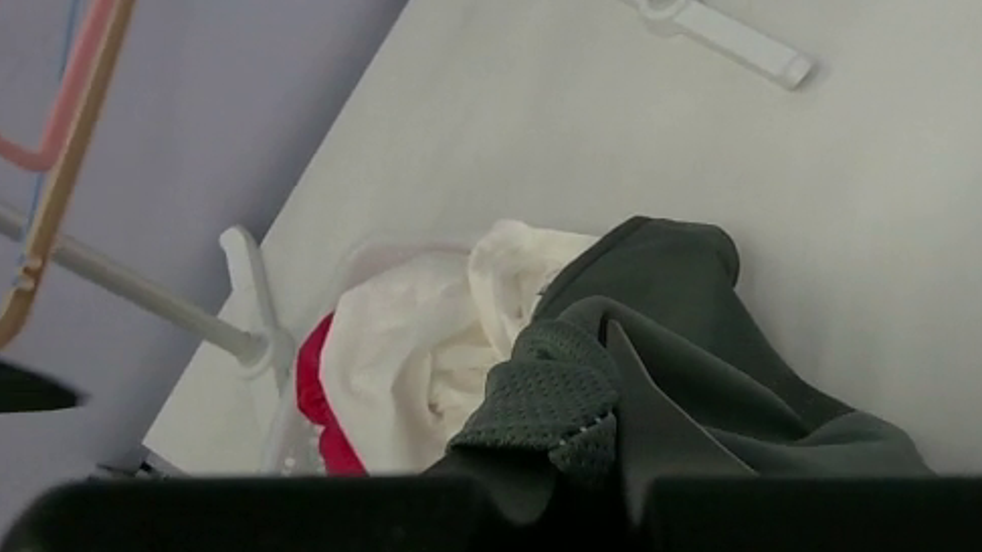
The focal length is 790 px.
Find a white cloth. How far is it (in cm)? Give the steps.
Location: (419, 334)
Edge pixels: (349, 439), (499, 223)
Apparent span = sqrt((499 - 349)**2 + (439 - 223)**2) = 263 px
Real span ~ 18.2 cm
Distance = focal length * real span / apparent span = 790 * 18.2 / 263 = 54.7 cm
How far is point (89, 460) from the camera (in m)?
0.841
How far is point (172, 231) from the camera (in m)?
0.867
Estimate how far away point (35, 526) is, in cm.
3.2
